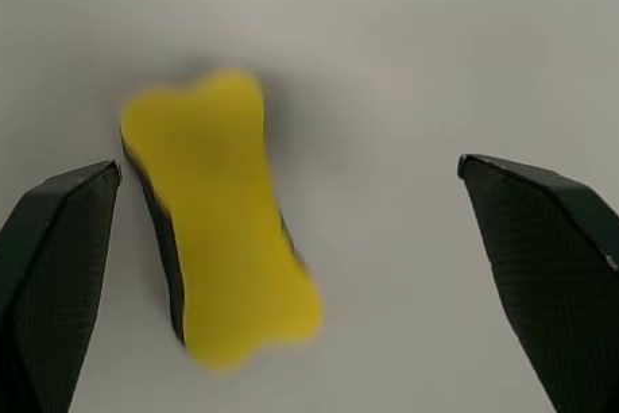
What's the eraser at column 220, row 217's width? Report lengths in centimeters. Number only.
3.4

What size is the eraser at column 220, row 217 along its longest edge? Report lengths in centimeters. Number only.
7.3

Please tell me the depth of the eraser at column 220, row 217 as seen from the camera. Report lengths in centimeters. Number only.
14.3

